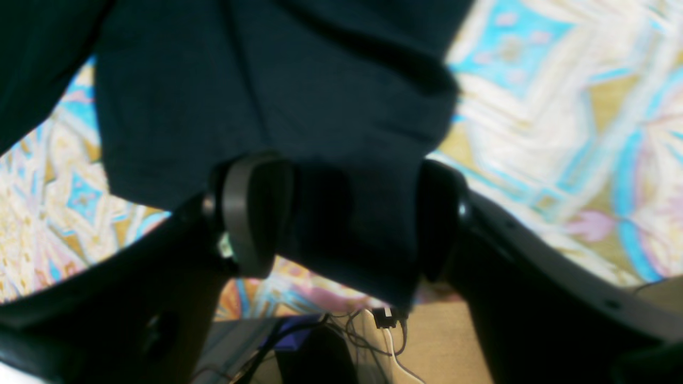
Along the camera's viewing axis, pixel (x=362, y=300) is 128 mm out.
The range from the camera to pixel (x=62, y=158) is 174 mm.
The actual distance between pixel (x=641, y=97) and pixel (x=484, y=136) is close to 45 mm.
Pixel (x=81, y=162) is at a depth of 170 mm.
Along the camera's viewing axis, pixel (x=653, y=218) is 92 mm out.
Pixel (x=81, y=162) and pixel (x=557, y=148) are 236 mm apart.
